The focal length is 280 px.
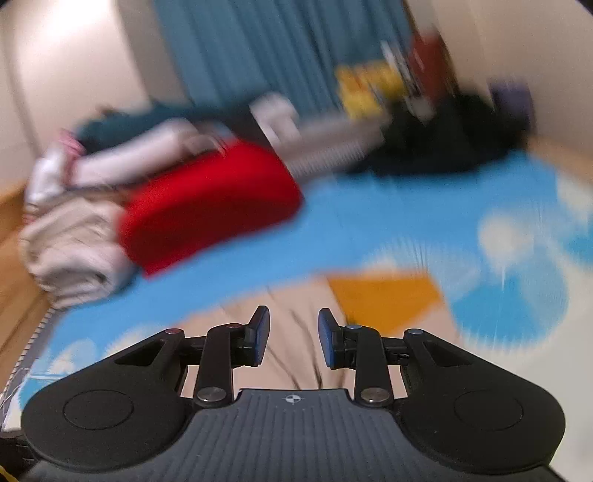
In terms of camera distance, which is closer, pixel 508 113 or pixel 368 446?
pixel 368 446

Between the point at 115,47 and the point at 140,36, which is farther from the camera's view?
the point at 140,36

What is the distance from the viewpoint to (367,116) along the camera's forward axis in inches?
44.61

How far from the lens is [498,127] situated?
626mm

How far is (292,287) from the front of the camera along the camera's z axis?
1.595 ft

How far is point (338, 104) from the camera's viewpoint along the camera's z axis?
170.2 cm

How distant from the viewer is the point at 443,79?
101.8cm

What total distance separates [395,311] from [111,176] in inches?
36.86

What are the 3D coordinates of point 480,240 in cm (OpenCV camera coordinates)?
(37.7, -1.8, 47.4)

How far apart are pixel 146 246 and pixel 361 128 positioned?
39.73 inches

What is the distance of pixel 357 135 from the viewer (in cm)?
116.8

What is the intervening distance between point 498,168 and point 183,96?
1779 mm

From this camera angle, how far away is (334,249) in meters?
0.63

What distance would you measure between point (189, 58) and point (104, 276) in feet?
5.02

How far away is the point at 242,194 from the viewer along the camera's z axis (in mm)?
733

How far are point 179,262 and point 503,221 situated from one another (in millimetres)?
912

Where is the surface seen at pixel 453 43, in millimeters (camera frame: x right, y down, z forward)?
(785, -1022, 917)

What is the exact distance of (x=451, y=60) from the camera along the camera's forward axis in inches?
37.96

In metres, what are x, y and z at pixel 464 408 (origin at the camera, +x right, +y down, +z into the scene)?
(0.038, 0.036, 0.046)

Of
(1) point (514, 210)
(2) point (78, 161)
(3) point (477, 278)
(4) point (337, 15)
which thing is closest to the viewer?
(3) point (477, 278)

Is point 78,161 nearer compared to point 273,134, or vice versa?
point 78,161

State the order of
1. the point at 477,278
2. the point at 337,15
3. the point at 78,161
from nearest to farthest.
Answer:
the point at 477,278
the point at 78,161
the point at 337,15

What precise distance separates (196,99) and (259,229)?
1374 millimetres
